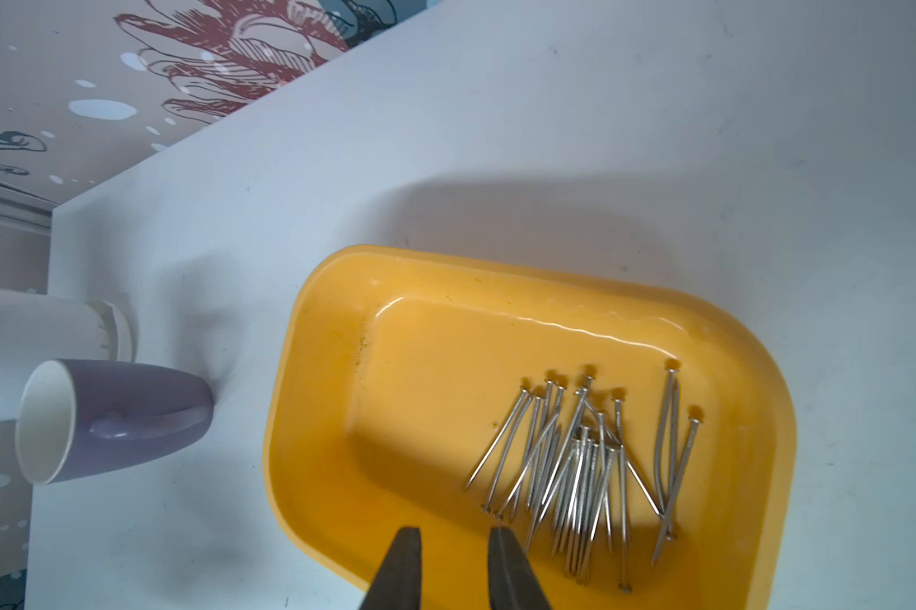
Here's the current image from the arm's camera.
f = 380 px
For the purple mug, what's the left/right correction for the gripper?
1. right 24cm 2. left 24cm
2
What is the distance between the camera and the purple mug?
1. 56cm 2. 12cm 3. 25cm
3
